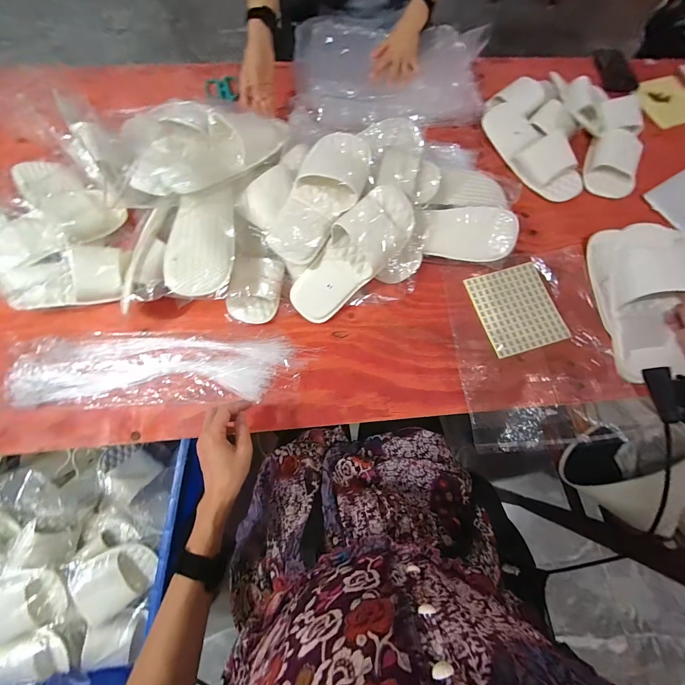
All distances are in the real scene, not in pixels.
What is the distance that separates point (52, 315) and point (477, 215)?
81.7cm

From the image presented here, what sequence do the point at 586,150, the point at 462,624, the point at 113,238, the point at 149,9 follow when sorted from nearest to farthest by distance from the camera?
the point at 462,624, the point at 113,238, the point at 586,150, the point at 149,9

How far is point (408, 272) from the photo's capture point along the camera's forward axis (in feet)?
2.09

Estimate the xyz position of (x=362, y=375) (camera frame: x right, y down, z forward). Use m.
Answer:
(0.036, 0.060, 0.593)

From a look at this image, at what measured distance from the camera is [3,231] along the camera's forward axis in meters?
0.56

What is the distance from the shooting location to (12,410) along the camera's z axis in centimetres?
53.3

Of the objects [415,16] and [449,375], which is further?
[415,16]

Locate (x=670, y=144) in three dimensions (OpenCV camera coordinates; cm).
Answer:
(80.3, -48.6, 79.8)

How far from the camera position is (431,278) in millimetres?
655

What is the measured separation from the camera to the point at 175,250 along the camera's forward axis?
0.52 metres

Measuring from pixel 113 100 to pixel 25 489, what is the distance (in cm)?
84.9

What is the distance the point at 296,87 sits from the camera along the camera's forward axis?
30.82 inches

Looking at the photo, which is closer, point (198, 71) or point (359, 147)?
point (359, 147)

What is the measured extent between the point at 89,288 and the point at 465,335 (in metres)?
0.69

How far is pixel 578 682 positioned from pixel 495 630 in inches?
1.89

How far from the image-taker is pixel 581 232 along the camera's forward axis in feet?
2.31

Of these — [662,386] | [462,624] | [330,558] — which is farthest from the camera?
[662,386]

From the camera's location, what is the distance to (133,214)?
64.3 centimetres

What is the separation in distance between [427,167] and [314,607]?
68.0cm

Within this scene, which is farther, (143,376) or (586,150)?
(586,150)

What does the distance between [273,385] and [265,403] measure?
0.113ft

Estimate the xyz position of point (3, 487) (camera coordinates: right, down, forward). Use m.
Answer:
(-0.646, 0.275, 0.614)

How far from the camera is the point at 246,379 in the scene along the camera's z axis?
564mm
